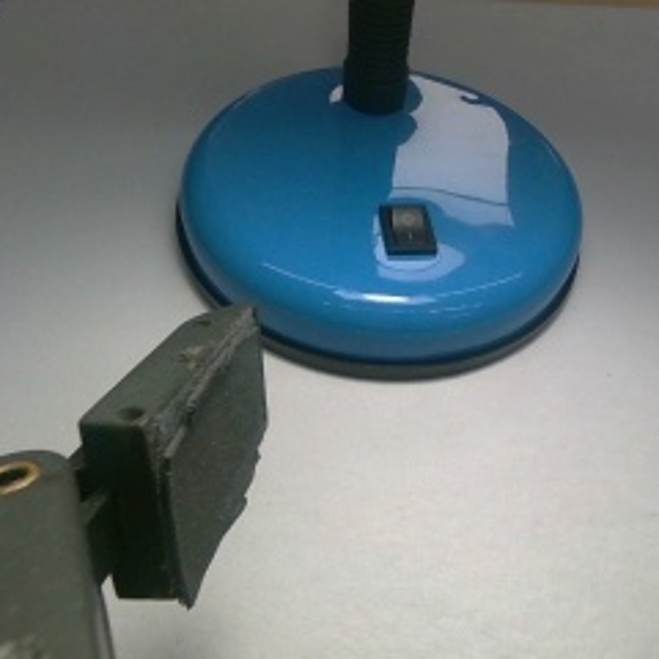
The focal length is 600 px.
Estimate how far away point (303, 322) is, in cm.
17.1
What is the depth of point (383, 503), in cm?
15.5
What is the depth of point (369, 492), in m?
0.156
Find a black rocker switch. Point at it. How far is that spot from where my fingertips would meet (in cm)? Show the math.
Where the fingertips would meet: pixel (473, 340), depth ≈ 11.2 cm
Black rocker switch: pixel (407, 232), depth ≈ 18.2 cm
Ahead = object depth - fingertip depth = 18.2 - 11.2 = 7.0 cm
Right of the fingertips ≈ -1.4 cm
Down from the fingertips ≈ -3.2 cm
Total distance = sqrt(ahead^2 + right^2 + down^2) = sqrt(7.0^2 + (-1.4)^2 + (-3.2)^2) = 7.8 cm
